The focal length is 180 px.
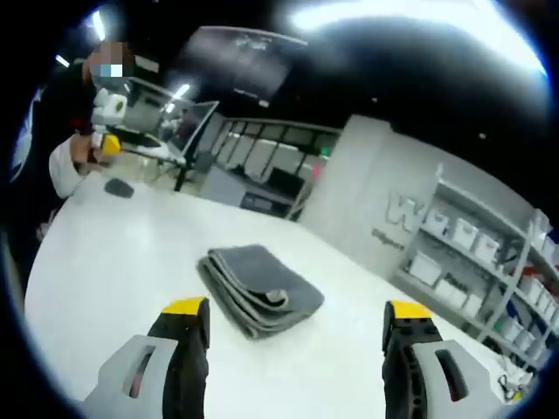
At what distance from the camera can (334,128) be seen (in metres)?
3.415

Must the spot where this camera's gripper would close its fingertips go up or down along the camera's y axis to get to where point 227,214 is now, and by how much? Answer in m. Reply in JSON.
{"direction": "up", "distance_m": 0.070}

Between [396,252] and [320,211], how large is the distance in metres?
1.296

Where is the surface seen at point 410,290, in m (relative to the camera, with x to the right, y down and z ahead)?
(1.582, 0.959, 1.958)

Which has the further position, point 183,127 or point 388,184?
point 388,184

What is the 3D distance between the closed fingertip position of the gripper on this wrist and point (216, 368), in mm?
144

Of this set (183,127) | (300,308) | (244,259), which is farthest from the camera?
(183,127)

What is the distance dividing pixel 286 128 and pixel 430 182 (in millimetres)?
3447

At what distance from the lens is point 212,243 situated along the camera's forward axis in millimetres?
418

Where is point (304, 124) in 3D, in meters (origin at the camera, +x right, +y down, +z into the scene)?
(0.312, -2.129, 3.837)

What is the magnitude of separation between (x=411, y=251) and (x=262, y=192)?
2.195 meters

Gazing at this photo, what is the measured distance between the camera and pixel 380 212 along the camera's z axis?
8.052 feet

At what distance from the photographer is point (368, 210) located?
2.559m

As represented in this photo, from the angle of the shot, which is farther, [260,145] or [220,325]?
[260,145]

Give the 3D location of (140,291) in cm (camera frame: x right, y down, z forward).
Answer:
(-20.1, 9.9, 17.2)

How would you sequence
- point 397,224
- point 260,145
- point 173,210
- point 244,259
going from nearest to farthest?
point 244,259, point 173,210, point 397,224, point 260,145

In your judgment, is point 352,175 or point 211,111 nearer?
point 211,111

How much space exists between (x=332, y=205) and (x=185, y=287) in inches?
103.03

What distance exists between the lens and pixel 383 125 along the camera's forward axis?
7.834 feet

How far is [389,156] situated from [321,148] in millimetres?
1550

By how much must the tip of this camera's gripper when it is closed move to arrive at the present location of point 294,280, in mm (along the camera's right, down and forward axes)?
(-4, 59, 199)

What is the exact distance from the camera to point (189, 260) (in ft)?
1.012

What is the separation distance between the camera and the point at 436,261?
6.050 feet

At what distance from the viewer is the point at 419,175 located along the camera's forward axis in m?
2.164

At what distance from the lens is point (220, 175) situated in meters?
2.446

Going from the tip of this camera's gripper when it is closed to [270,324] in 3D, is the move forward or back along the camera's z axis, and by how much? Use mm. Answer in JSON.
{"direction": "forward", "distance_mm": 95}

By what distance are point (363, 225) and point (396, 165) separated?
3.455 ft
